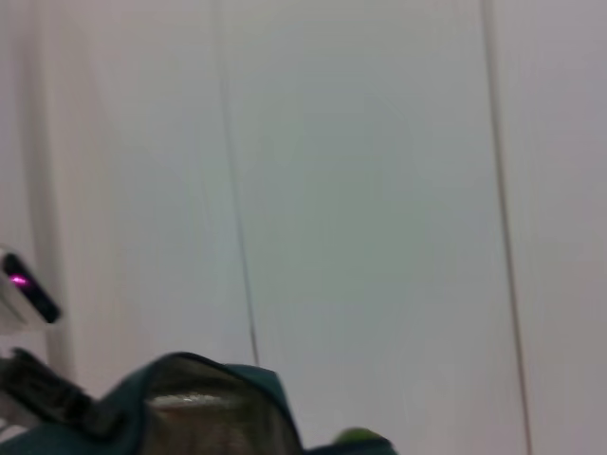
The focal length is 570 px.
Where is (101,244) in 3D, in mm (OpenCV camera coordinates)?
(-398, 29, 1099)

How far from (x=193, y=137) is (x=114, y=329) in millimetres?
492

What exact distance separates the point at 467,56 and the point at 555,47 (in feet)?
0.230

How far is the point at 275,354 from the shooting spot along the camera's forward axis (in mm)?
710

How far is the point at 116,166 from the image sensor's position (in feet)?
3.286

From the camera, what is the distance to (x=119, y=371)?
3.618 ft

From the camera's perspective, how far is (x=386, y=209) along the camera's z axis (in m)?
0.544

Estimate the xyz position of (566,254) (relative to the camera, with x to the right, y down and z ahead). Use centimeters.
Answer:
(18.8, 1.9, 42.5)

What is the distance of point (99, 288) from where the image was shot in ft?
3.730

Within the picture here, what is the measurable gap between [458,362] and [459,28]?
11.12 inches

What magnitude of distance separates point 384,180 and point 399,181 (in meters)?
0.018

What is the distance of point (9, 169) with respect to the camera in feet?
4.441

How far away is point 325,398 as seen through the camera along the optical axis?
0.651 metres

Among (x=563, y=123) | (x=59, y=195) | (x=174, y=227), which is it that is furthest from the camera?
(x=59, y=195)

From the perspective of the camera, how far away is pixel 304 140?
61.5 cm

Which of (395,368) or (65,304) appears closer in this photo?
(395,368)

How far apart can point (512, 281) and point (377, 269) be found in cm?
14.1

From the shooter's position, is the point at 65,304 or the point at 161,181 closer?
the point at 161,181

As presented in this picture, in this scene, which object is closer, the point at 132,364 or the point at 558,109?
the point at 558,109

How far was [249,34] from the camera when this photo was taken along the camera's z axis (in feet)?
2.166

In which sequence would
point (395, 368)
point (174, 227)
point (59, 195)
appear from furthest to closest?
point (59, 195)
point (174, 227)
point (395, 368)

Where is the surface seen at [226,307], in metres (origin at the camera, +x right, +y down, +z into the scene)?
(-0.114, 0.107, 0.781)

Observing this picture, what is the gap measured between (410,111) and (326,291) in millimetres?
218
